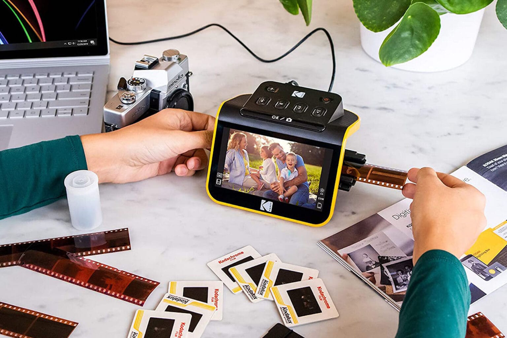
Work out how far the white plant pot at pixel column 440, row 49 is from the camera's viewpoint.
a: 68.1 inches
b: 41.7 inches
b: 41.7 inches
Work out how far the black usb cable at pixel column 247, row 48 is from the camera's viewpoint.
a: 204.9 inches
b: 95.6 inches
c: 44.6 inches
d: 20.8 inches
c: 44.6 inches
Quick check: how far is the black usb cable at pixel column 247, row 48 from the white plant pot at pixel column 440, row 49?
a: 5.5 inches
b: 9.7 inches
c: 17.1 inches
b: 9.7 inches
